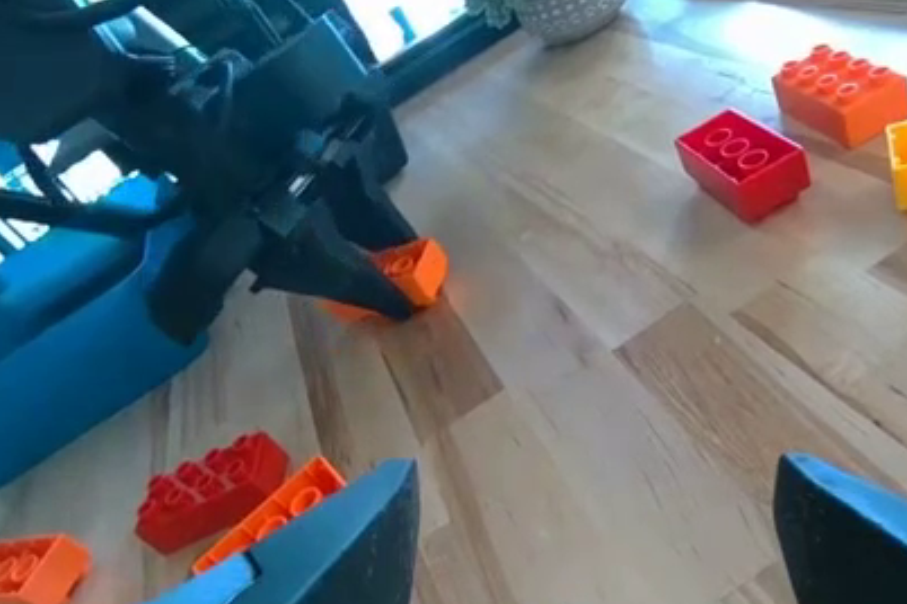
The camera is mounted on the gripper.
How about the red block seen at (743,158), does it exceed 2 centimeters across? Write 1 for yes and 0 for no.
1
